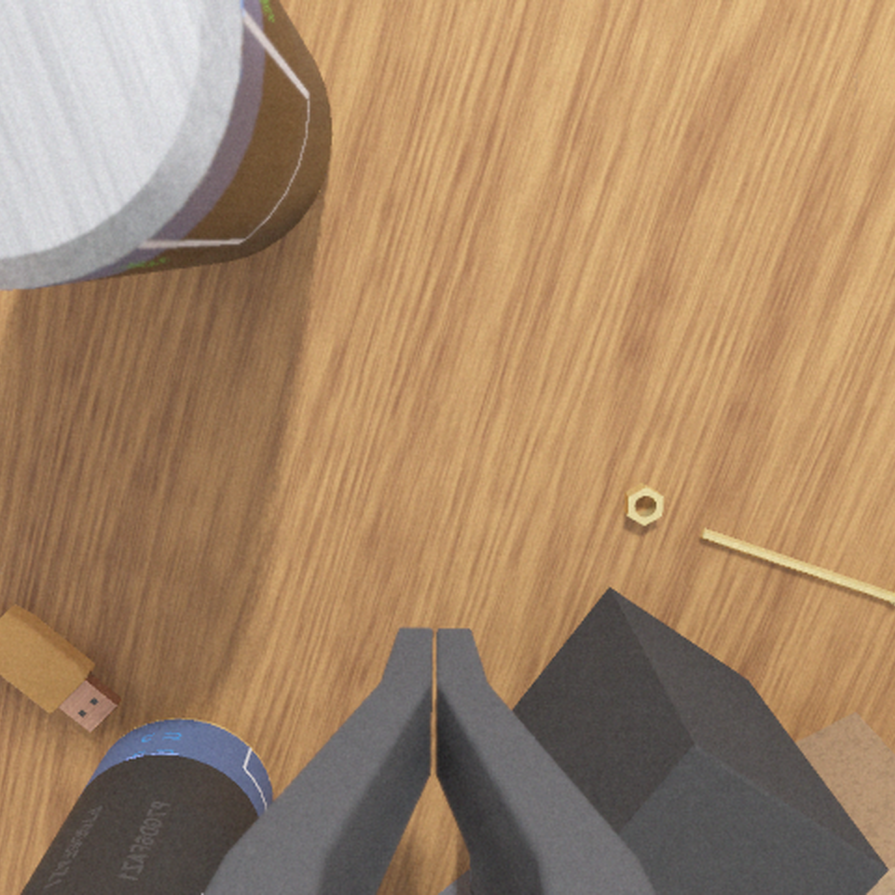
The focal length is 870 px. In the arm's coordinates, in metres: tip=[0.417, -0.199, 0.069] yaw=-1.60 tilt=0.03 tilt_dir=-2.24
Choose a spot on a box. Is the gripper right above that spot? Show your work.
Box: pixel (688, 765)
Going straight down, the gripper lands at: (429, 519)
Offset right in the image ≈ 0.052 m
Offset up in the image ≈ -0.024 m
Image right, in the arm's axes = (cos(yaw), sin(yaw)) = (cos(-1.60), sin(-1.60)) = (-0.029, -1.000)
Image up, in the arm's axes = (-sin(yaw), cos(yaw)) = (1.000, -0.029)
Move = offset right · image right + offset up · image up = 0.052 · (-0.029, -1.000) + (-0.024) · (1.000, -0.029) = (-0.026, -0.051) m
Goal = tip + move = (0.417, -0.199) + (-0.026, -0.051) = (0.391, -0.250) m
Length of the move = √((-0.026)² + (-0.051)²) = 0.057 m
Lined up (within 0.02 m)? 0.057 ≥ 0.02, so no
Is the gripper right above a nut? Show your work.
Nut: pixel (649, 511)
Going straight down, the gripper lands at: (429, 519)
Offset right in the image ≈ 0.062 m
Offset up in the image ≈ 0.004 m
Image right, in the arm's axes = (cos(yaw), sin(yaw)) = (cos(-1.60), sin(-1.60)) = (-0.029, -1.000)
Image up, in the arm's axes = (-sin(yaw), cos(yaw)) = (1.000, -0.029)
Move = offset right · image right + offset up · image up = 0.062 · (-0.029, -1.000) + 0.004 · (1.000, -0.029) = (0.002, -0.062) m
Goal = tip + move = (0.417, -0.199) + (0.002, -0.062) = (0.419, -0.261) m
Length of the move = √(0.002² + (-0.062)²) = 0.062 m
Lined up (within 0.02 m)? 0.062 ≥ 0.02, so no
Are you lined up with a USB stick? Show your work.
USB stick: pixel (45, 668)
Going straight down, the gripper lands at: (429, 519)
Offset right in the image ≈ -0.107 m
Offset up in the image ≈ -0.042 m
Image right, in the arm's axes = (cos(yaw), sin(yaw)) = (cos(-1.60), sin(-1.60)) = (-0.029, -1.000)
Image up, in the arm's axes = (-sin(yaw), cos(yaw)) = (1.000, -0.029)
Move = offset right · image right + offset up · image up = -0.107 · (-0.029, -1.000) + (-0.042) · (1.000, -0.029) = (-0.039, 0.108) m
Goal = tip + move = (0.417, -0.199) + (-0.039, 0.108) = (0.378, -0.091) m
Length of the move = √((-0.039)² + 0.108²) = 0.115 m
Lined up (within 0.02 m)? 0.115 ≥ 0.02, so no
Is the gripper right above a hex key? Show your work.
Hex key: pixel (830, 575)
Going straight down, the gripper lands at: (429, 519)
Offset right in the image ≈ 0.115 m
Offset up in the image ≈ -0.015 m
Image right, in the arm's axes = (cos(yaw), sin(yaw)) = (cos(-1.60), sin(-1.60)) = (-0.029, -1.000)
Image up, in the arm's axes = (-sin(yaw), cos(yaw)) = (1.000, -0.029)
Move = offset right · image right + offset up · image up = 0.115 · (-0.029, -1.000) + (-0.015) · (1.000, -0.029) = (-0.018, -0.115) m
Goal = tip + move = (0.417, -0.199) + (-0.018, -0.115) = (0.399, -0.314) m
Length of the move = √((-0.018)² + (-0.115)²) = 0.116 m
Lined up (within 0.02 m)? 0.116 ≥ 0.02, so no
